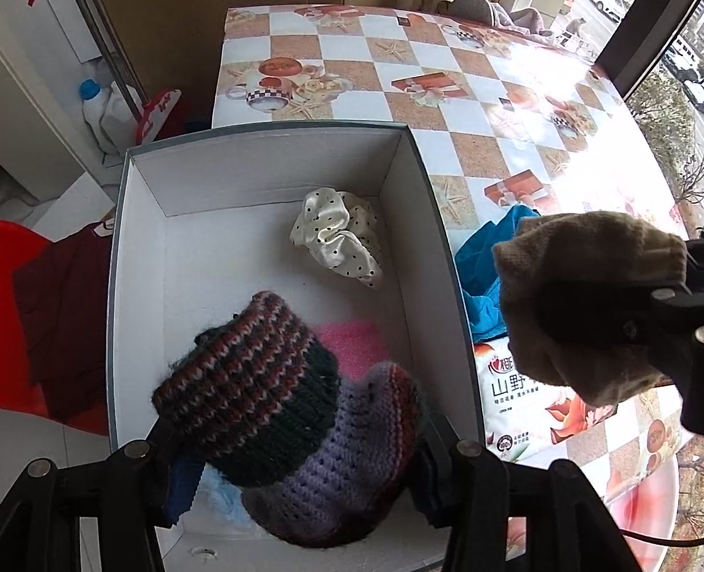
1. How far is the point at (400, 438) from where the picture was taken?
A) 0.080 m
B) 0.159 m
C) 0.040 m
A) 0.080 m
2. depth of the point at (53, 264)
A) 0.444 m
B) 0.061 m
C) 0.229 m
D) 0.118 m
A) 0.444 m
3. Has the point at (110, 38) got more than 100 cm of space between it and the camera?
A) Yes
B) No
B) No
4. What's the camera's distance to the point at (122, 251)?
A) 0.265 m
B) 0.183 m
B) 0.183 m
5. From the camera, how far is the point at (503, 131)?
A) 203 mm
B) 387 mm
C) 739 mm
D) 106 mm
B) 387 mm
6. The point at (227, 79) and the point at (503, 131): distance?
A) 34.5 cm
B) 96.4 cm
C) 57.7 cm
A) 34.5 cm
